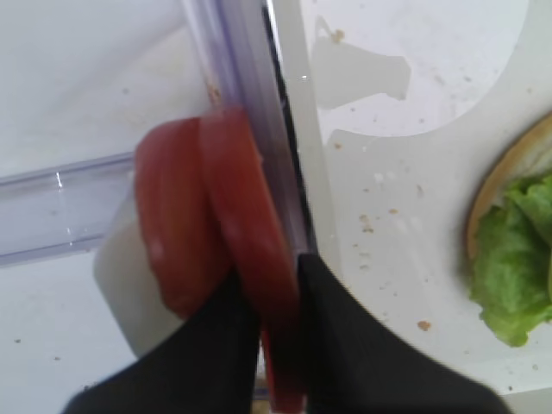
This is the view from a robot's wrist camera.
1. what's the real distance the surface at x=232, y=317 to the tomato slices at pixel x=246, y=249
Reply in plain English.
From the surface at x=232, y=317 to the tomato slices at pixel x=246, y=249 it is 14 mm.
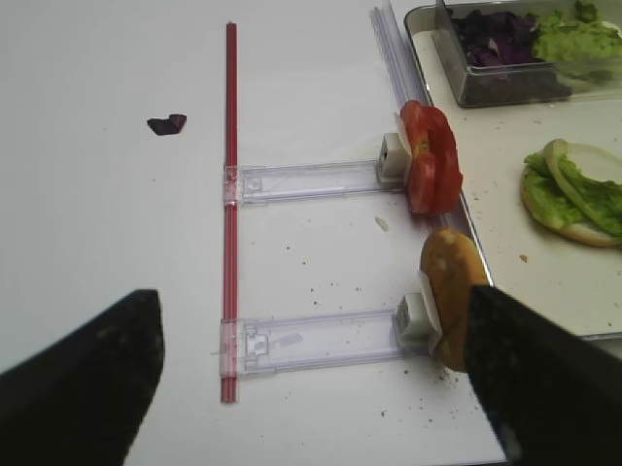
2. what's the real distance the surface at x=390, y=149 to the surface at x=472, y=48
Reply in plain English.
From the surface at x=390, y=149 to the surface at x=472, y=48 it is 185 mm.
